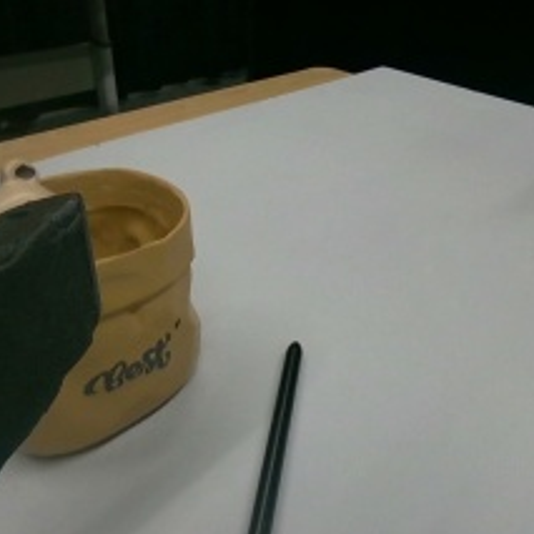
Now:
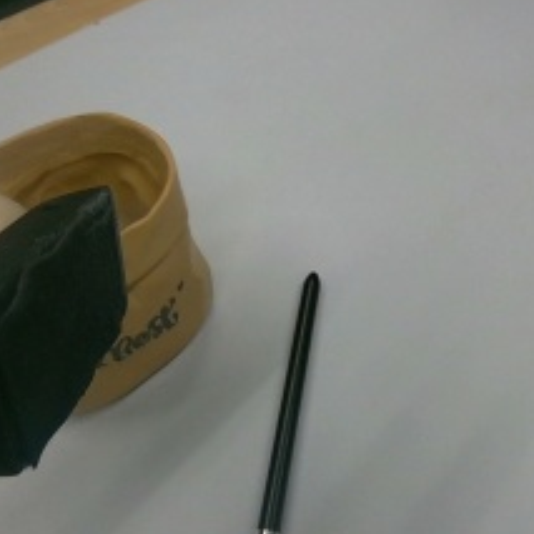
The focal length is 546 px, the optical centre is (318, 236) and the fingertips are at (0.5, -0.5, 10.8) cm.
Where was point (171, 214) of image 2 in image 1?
[180, 248]
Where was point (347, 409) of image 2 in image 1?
[331, 460]
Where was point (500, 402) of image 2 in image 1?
[480, 457]
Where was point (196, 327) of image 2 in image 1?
[182, 380]
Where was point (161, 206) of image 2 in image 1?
[170, 239]
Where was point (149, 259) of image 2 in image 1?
[155, 282]
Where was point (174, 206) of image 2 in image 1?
[183, 243]
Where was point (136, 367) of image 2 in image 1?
[125, 403]
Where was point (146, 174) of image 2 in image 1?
[154, 225]
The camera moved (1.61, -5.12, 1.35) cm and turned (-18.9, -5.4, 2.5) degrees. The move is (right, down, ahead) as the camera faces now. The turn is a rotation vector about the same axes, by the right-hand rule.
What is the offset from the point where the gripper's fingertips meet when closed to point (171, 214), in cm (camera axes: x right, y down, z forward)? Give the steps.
Match in image 1: (180, 248)
Lens distortion: small
Corrected for the turn = (180, 248) rotated by (18.9, 5.4, -2.5) degrees = (226, 69)
Shift in y = 69 − 214 = -145 px
Pixels from centre = 69 − 236 = -167 px
Depth = (focal length × move down − pixels from centre × move ahead) / shift = (546 × (-5.12) − (-167) × 1.35) / (-145) = (-2795.52 − (-225.45)) / (-145) = -2570.07 / (-145) = 17.7 cm
Right of the camera = (x − centre x) × depth / focal length = (171 − 318) × 17.7 / 546 = -4.8 cm
Down from the camera = (y − centre y) × depth / focal length = (214 − 236) × 17.7 / 546 = -0.7 cm
Offset = (right, down, depth) − fingertips = (-4.8, -0.7, 17.7) − (0.5, -0.5, 10.8) = (-5.3, -0.2, 6.9) cm
Between the fingers? no
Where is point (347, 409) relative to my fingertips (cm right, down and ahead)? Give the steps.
Match in image 1: (331, 460)
Lens distortion: small
Corrected for the turn = (331, 460) rotated by (18.9, 5.4, -2.5) degrees = (386, 267)
Shift in y = 267 − 409 = -142 px
Pixels from centre = 267 − 236 = 31 px
Depth = (focal length × move down − pixels from centre × move ahead) / shift = (546 × (-5.12) − 31 × 1.35) / (-142) = (-2795.52 − 41.85) / (-142) = -2837.37 / (-142) = 20.0 cm
Right of the camera = (x − centre x) × depth / focal length = (347 − 318) × 20.0 / 546 = 1.1 cm
Down from the camera = (y − centre y) × depth / focal length = (409 − 236) × 20.0 / 546 = 6.3 cm
Offset = (right, down, depth) − fingertips = (1.1, 6.3, 20.0) − (0.5, -0.5, 10.8) = (0.6, 6.8, 9.2) cm
Between the fingers? no
